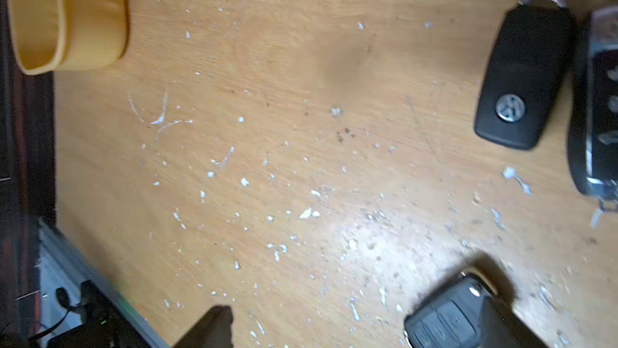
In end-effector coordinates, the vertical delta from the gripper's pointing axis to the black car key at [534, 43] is 61 mm up.
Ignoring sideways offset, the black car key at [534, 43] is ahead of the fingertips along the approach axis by 87 mm.
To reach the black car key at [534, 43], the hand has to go right.
